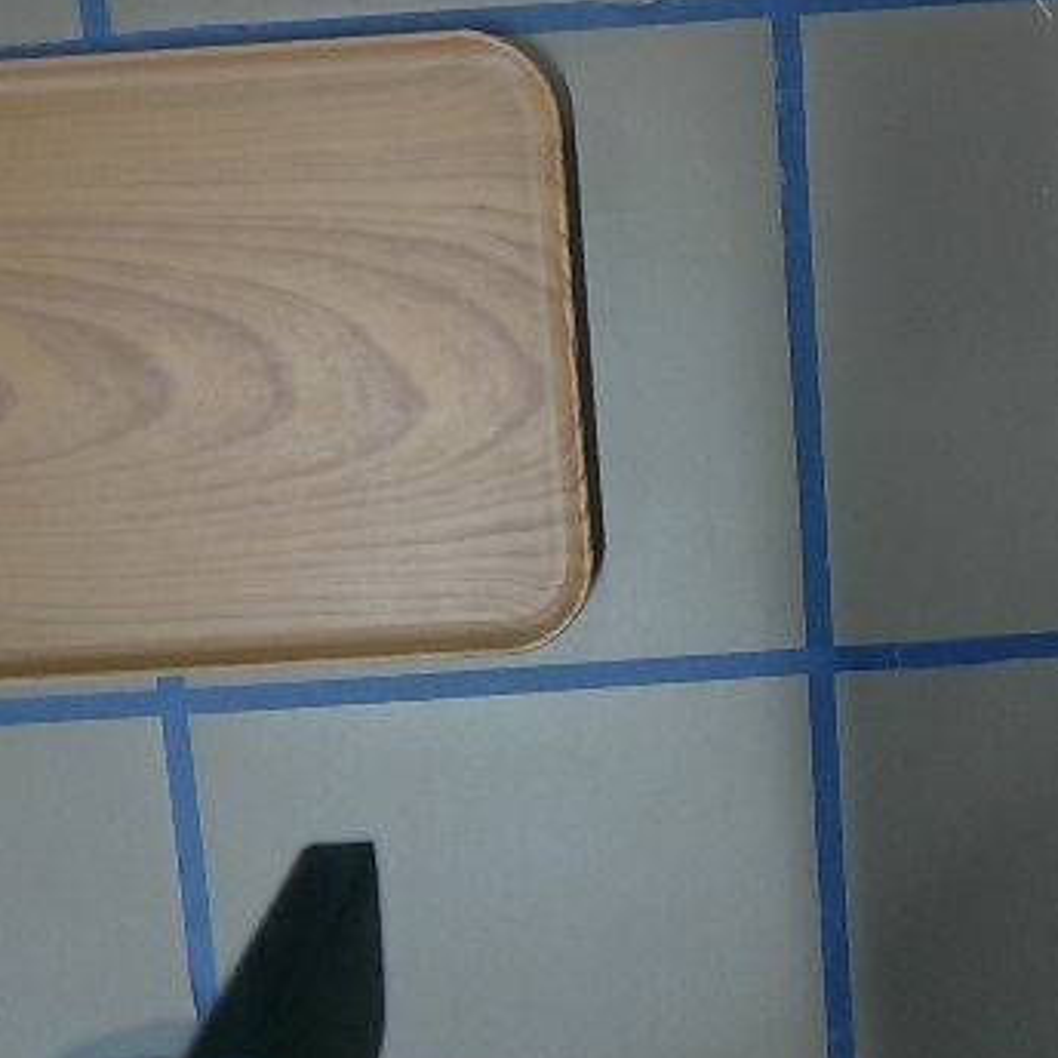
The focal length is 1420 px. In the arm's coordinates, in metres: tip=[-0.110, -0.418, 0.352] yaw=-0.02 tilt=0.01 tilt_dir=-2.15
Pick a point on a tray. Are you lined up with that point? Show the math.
Tray: pixel (127, 358)
Where the gripper would land: (735, 406)
Gap right in the image ≈ -0.218 m
Gap up in the image ≈ 0.020 m
Image right, in the arm's axes = (cos(yaw), sin(yaw)) = (cos(-0.02), sin(-0.02)) = (1.000, -0.020)
Image up, in the arm's axes = (-sin(yaw), cos(yaw)) = (0.020, 1.000)
Move = gap right × image right + gap up × image up = -0.218 × (1.000, -0.020) + 0.020 × (0.020, 1.000) = (-0.218, 0.024) m
New position = tip + move = (-0.110, -0.418) + (-0.218, 0.024) = (-0.328, -0.394) m
Length of the move = √((-0.218)² + 0.024²) = 0.219 m
Lined up (within 0.02 m)? 0.219 ≥ 0.02, so no
